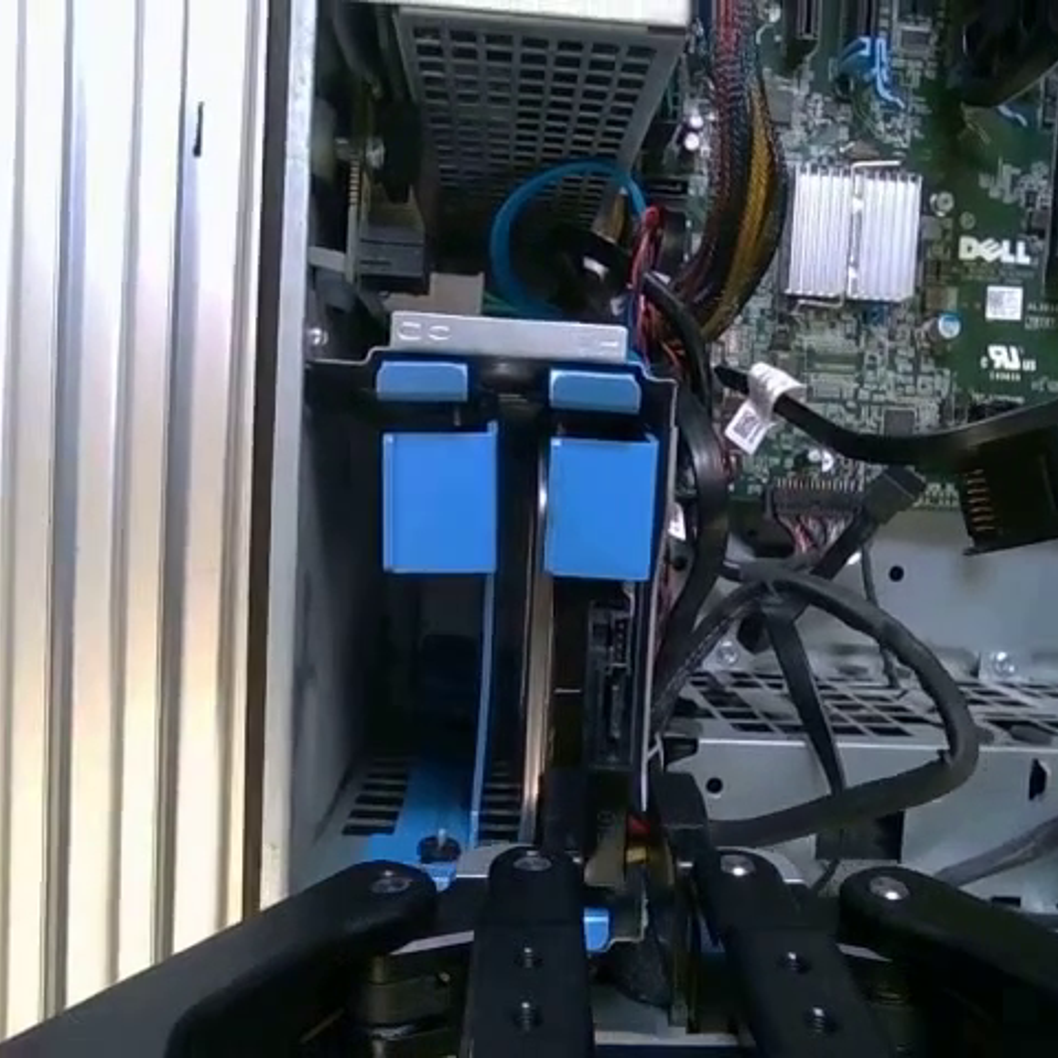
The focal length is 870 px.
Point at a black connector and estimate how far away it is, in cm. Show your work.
Location: (1026, 490)
Endpoints: (1016, 435), (1038, 541)
Apparent span = √((1038 - 1016)² + (541 - 435)²) = 108 px
Physical span ≈ 1.3 cm
Depth = focal length × physical span / apparent span = 870 × 1.3 / 108 = 10.5 cm
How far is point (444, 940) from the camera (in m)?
0.106
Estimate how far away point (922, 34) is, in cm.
29.4
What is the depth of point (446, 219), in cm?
23.2
